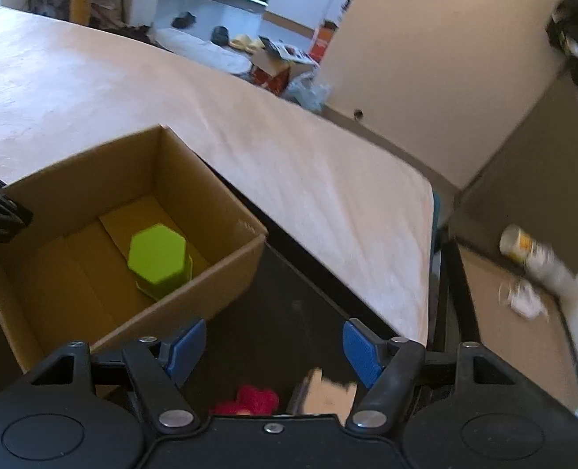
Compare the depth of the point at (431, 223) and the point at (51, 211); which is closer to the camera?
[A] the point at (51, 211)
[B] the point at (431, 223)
A
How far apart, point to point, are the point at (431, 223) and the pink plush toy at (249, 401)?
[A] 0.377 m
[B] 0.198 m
A
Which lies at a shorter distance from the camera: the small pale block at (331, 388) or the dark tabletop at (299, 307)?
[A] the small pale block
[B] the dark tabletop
A
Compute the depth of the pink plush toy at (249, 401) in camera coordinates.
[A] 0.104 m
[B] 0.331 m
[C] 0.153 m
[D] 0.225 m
D
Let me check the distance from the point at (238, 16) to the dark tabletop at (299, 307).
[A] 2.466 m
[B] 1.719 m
A
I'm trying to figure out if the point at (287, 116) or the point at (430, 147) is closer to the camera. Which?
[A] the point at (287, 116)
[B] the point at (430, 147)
A
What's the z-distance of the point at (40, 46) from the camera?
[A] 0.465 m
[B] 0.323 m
A
